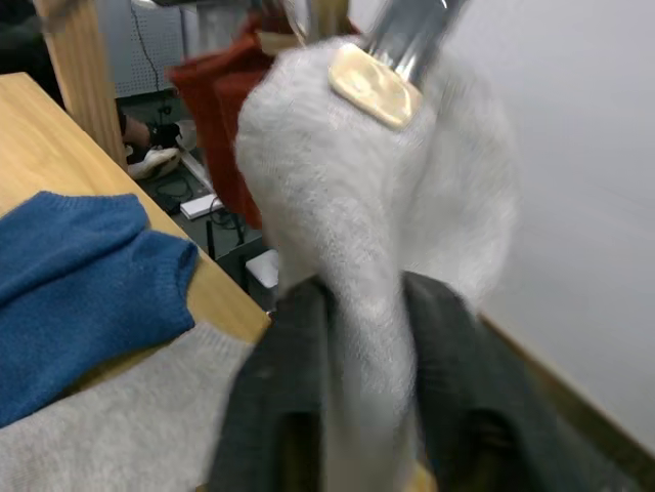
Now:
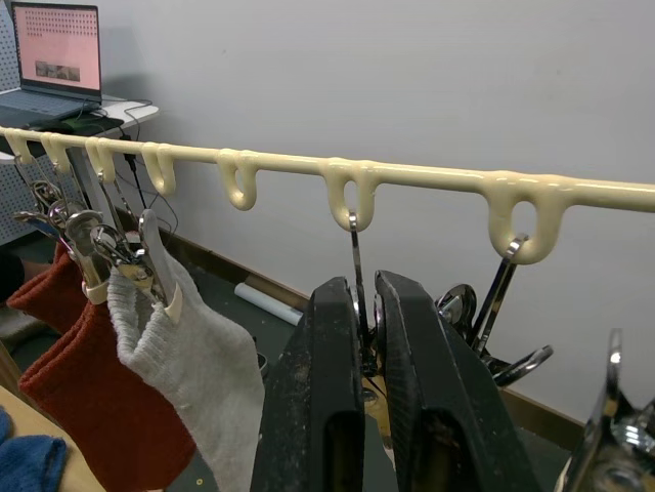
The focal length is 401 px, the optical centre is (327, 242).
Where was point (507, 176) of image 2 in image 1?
moved
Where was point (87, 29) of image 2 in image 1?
out of view
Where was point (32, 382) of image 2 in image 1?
moved
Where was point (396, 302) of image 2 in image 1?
on the gripper
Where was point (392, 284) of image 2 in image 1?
on the gripper
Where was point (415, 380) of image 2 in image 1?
on the gripper
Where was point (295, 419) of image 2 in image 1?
on the gripper
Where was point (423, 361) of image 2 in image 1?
on the gripper
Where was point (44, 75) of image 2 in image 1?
out of view
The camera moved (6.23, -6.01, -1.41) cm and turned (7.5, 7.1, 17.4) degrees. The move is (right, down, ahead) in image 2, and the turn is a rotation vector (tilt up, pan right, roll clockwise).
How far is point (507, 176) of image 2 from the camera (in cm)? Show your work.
Match in image 1: it moved, so can't triangulate
Depth ≈ 9.7 cm
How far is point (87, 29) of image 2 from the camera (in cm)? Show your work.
Match in image 1: out of view, so can't triangulate
Depth ≈ 97.2 cm
